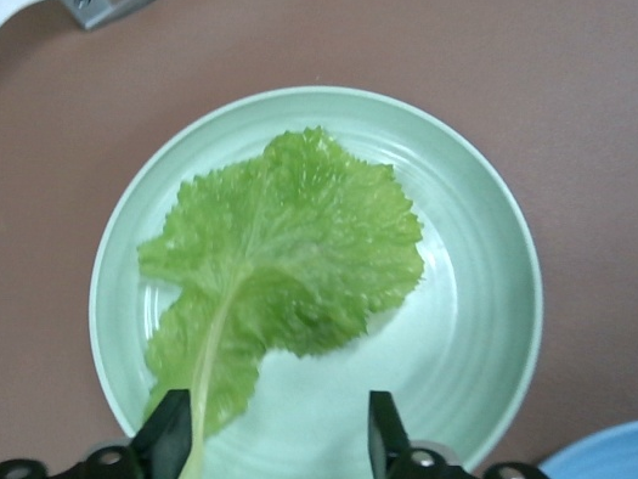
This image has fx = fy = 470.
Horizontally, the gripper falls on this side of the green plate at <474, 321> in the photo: left
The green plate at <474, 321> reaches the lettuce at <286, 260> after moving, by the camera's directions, 8.4 cm left, 2.8 cm up and 0.7 cm back.
